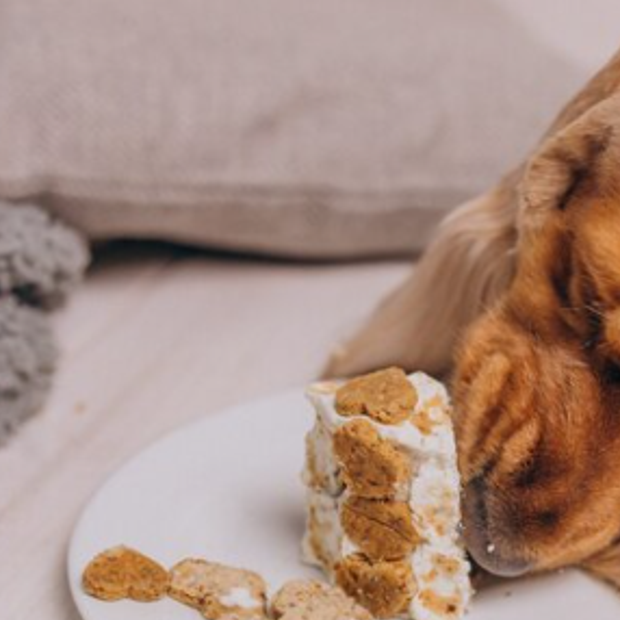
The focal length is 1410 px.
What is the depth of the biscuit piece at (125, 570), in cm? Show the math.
Opposite edges: (81, 575), (169, 575)
Actual size ≈ 3.1 cm
Size in pixels = 169 - 81 = 88 px
Distance from the camera = focal length × actual size / size in pixels = 1410 × 3.1 / 88 = 49.7 cm
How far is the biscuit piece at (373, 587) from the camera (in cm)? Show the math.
Opposite edges: (334, 580), (414, 580)
Actual size ≈ 2.8 cm
Size in pixels = 414 - 334 = 80 px
Distance from the camera = focal length × actual size / size in pixels = 1410 × 2.8 / 80 = 49.3 cm
